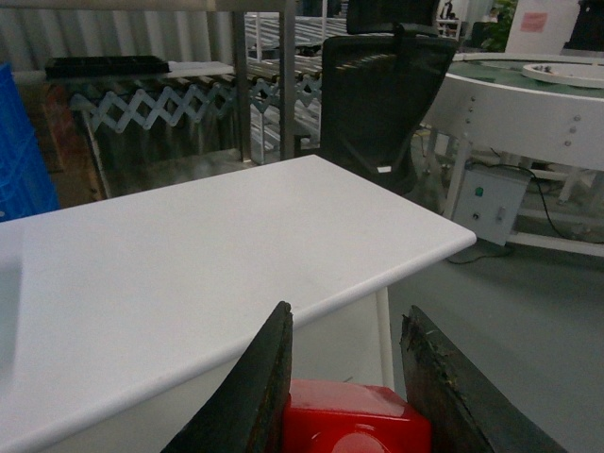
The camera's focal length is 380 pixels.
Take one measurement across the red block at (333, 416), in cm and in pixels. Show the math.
Real size: about 3.0 cm
Endpoints: (283, 416), (420, 416)
Size in the image = 420 - 283 = 137 px
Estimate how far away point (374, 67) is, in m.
1.25
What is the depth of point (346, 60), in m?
1.21
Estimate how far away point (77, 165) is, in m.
1.15
